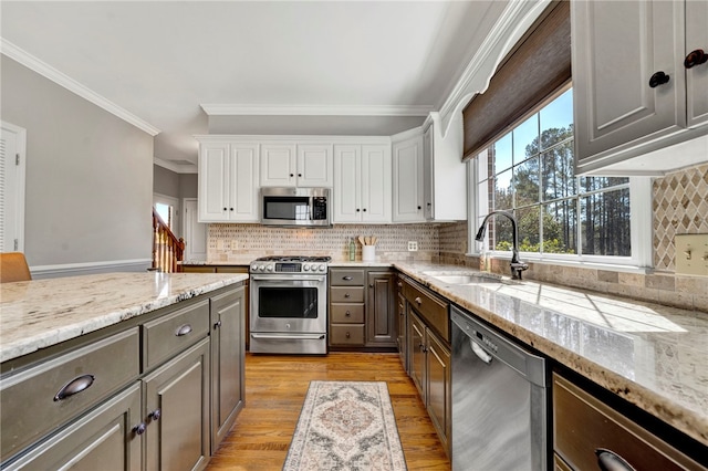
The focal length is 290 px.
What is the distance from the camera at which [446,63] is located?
254 cm

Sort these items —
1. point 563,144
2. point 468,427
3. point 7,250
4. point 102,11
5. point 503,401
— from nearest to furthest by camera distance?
point 503,401, point 468,427, point 563,144, point 102,11, point 7,250

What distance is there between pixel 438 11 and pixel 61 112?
11.9 feet

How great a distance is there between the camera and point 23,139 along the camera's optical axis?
2523 mm

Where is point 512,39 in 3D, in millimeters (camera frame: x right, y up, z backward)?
(946, 1171, -1711)

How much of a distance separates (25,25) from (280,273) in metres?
2.73

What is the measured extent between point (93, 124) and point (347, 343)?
3718mm

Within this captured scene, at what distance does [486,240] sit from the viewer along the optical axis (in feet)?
7.99

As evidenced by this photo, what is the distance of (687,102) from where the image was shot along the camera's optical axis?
26.2 inches

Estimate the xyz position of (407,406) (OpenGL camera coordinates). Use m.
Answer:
(0.37, -1.18, -1.98)

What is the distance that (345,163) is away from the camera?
10.7 ft

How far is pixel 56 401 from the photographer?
0.66 m

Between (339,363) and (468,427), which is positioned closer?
(468,427)

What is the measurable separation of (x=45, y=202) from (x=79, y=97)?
1210mm

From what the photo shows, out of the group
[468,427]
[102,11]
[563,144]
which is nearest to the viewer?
[468,427]

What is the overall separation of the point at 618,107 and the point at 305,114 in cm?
314

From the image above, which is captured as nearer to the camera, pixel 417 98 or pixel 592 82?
pixel 592 82

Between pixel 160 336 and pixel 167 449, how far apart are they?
0.42 m

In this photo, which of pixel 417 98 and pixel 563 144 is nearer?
pixel 563 144

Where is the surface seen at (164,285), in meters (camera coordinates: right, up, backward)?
(-0.86, -0.23, -1.31)

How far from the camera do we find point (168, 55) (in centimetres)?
250

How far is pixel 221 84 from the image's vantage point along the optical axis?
9.68 feet

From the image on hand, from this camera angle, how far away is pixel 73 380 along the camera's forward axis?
697mm
